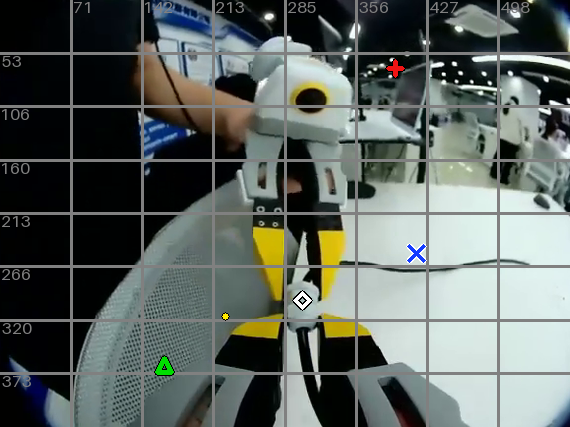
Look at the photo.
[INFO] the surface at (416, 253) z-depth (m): 0.32
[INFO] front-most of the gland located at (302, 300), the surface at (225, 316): gland located at (302, 300)
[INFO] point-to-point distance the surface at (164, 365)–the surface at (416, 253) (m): 0.42
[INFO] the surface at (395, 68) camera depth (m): 3.92
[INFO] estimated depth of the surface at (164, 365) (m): 0.14
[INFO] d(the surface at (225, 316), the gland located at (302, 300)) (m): 0.16
